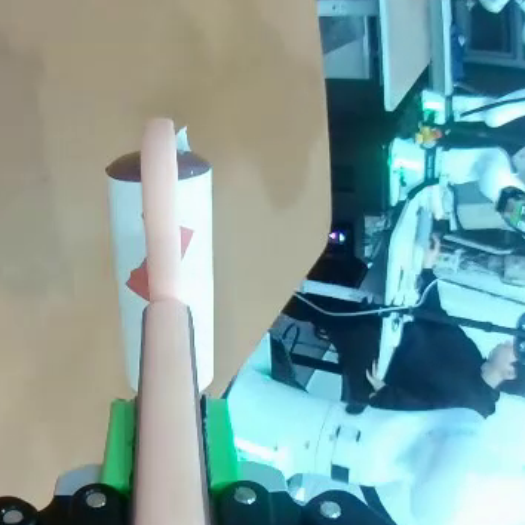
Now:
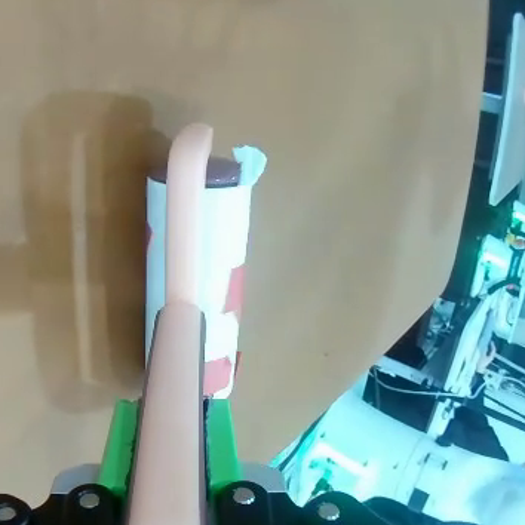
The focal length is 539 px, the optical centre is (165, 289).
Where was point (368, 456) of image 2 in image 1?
[277, 439]
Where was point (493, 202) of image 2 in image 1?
[389, 107]
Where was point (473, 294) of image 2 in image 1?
[393, 202]
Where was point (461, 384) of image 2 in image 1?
[405, 292]
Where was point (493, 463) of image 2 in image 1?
[416, 418]
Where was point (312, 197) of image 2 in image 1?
[25, 298]
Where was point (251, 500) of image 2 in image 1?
on the gripper
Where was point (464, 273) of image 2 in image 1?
[378, 185]
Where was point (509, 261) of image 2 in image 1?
[423, 162]
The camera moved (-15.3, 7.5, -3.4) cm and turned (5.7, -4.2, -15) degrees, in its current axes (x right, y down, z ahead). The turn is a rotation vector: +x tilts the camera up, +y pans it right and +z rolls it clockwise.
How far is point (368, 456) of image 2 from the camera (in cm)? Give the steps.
In image 1: (277, 439)
Lens distortion: too large to triangulate
Depth ≈ 70.9 cm
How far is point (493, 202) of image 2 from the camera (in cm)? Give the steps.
In image 1: (389, 107)
Lens distortion: too large to triangulate
Depth ≈ 138.5 cm
